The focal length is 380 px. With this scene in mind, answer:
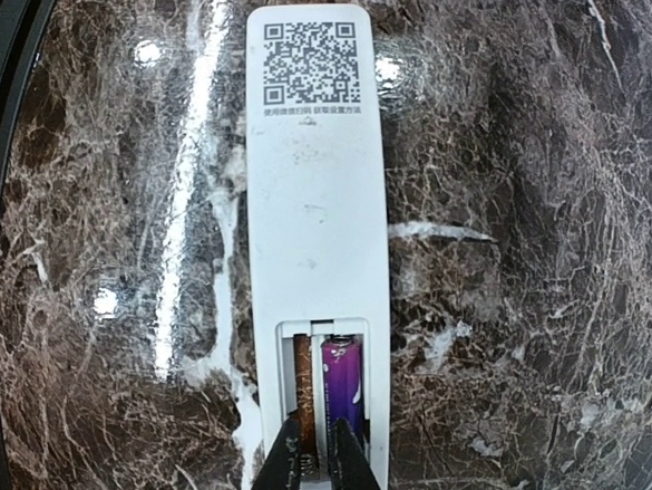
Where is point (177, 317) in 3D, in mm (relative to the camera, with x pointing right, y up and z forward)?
(-47, -23, 114)

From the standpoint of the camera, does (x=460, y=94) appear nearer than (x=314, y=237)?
No

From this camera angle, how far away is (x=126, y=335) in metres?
0.113

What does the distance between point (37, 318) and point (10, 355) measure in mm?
24

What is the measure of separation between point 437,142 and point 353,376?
76 mm

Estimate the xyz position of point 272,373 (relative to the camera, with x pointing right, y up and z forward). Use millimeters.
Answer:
(-14, -33, 95)

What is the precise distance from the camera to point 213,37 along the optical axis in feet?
0.371

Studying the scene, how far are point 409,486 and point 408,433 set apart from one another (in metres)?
0.023

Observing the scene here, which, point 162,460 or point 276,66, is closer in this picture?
point 276,66

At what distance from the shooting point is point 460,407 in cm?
11.8

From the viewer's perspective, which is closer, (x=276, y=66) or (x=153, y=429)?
(x=276, y=66)

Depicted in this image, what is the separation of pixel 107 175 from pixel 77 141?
2.0 centimetres

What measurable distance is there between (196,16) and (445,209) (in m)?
0.108

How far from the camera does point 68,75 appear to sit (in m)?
0.111

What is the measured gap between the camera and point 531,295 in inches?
4.68

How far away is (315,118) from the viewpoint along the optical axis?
94 millimetres

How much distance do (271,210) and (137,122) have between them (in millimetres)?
62

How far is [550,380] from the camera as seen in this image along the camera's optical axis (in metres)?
0.120

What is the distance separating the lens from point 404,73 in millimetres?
116

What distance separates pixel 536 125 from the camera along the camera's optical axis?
0.118 m

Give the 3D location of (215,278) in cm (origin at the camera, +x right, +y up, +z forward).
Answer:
(-3.4, -1.0, 11.4)
